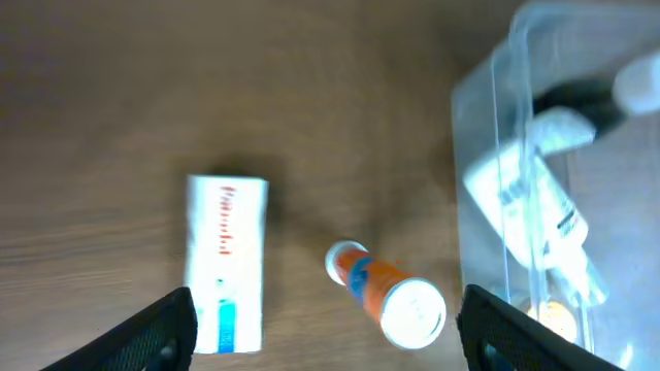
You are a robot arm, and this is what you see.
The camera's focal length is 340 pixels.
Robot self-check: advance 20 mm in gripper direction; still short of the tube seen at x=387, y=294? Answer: Yes
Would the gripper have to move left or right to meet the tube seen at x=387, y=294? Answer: From what I can see, right.
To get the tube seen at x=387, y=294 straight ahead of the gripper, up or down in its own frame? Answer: Move down.
